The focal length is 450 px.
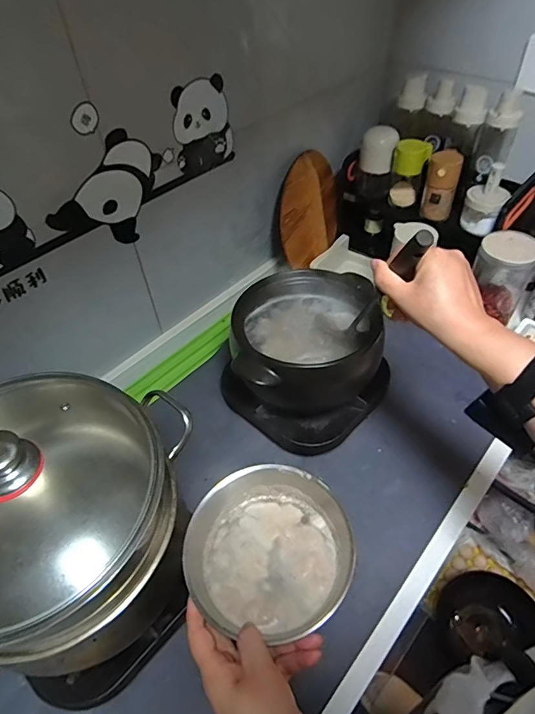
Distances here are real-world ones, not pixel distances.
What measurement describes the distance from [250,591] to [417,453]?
37.7 cm

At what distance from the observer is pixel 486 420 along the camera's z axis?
0.45 m

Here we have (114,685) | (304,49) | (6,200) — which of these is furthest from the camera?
(304,49)

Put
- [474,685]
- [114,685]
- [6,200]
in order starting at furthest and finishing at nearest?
[6,200], [114,685], [474,685]

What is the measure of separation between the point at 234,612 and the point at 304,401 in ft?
1.01

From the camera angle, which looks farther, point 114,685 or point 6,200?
point 6,200

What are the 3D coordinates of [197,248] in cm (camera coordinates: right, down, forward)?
(-13.5, -21.0, 85.9)

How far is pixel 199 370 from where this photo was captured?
35.04 inches

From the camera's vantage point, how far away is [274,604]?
0.44 m

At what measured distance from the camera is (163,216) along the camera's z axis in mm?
790

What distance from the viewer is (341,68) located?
1.02m

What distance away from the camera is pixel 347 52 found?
1.00m

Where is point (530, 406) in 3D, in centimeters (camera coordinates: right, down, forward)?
(23.1, 4.3, 39.2)

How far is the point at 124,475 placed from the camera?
1.725 feet

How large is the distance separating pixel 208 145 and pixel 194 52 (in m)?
0.13

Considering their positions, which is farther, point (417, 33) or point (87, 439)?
point (417, 33)

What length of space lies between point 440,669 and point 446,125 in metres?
1.35

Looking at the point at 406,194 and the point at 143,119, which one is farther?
the point at 406,194

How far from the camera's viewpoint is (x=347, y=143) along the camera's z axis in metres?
1.02

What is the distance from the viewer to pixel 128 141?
0.62 meters

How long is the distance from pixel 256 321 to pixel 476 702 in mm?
545

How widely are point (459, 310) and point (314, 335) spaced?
30.2 centimetres

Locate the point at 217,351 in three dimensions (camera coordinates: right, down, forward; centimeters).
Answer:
(-10.3, -1.1, 91.4)
